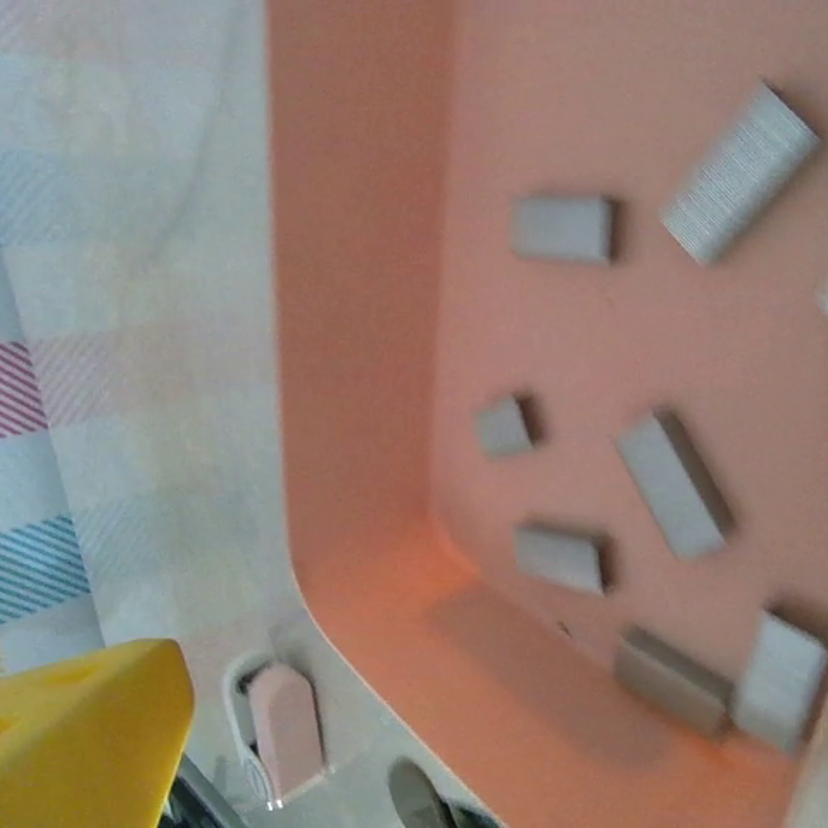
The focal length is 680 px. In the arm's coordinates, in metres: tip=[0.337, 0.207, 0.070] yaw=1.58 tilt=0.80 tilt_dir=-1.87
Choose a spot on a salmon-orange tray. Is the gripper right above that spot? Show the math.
Salmon-orange tray: at (352, 345)
Going straight down, the gripper lands at: (715, 546)
Error right in the picture ≈ -0.086 m
Error up in the picture ≈ 0.034 m
Picture right, in the arm's axes = (cos(yaw), sin(yaw)) = (cos(1.58), sin(1.58)) = (-0.009, 1.000)
Picture up, in the arm's axes = (-sin(yaw), cos(yaw)) = (-1.000, -0.009)
Move = error right · picture right + error up · picture up = -0.086 · (-0.009, 1.000) + 0.034 · (-1.000, -0.009) = (-0.033, -0.086) m
New position = tip + move = (0.337, 0.207) + (-0.033, -0.086) = (0.304, 0.121) m
Distance to move = √((-0.033)² + (-0.086)²) = 0.092 m
Lined up (within 0.02 m)? 0.092 ≥ 0.02, so no
